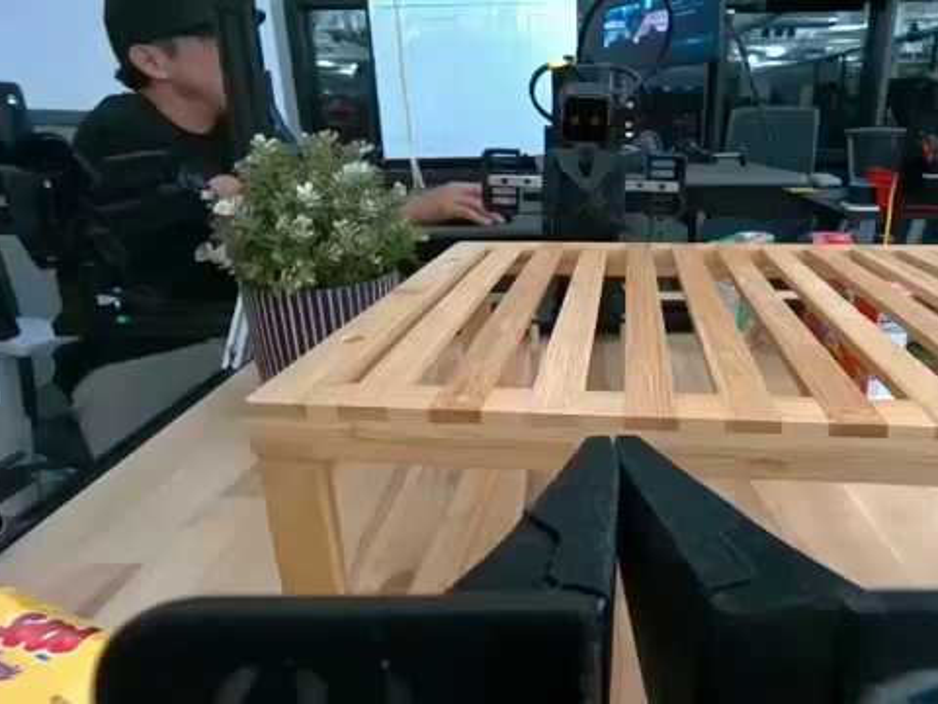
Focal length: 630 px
how to center the jaws on the yellow cereal box at (10, 652)? left or right, up or down, how much
Roughly is fine. Reply in plain English.
Answer: 14 cm to the left and 6 cm down should do it.
How much reach is still needed along the approach axis to get level with the yellow cereal box at (10, 652)? Roughly is fine. Reply in plain English.
Answer: Roughly 2 cm ahead of the tips.
